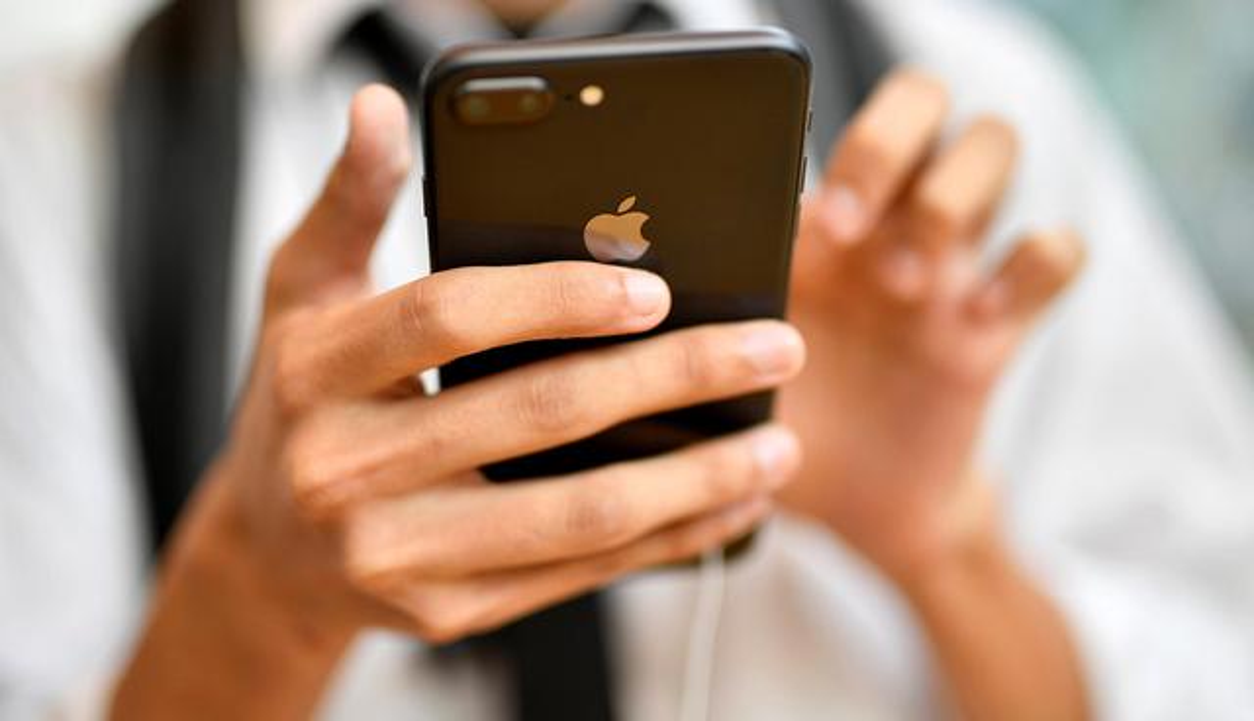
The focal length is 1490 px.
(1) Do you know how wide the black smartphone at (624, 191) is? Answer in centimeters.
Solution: 9 centimeters or so.
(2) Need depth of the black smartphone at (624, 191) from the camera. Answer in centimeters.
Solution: The black smartphone at (624, 191) sits about 31 centimeters away.
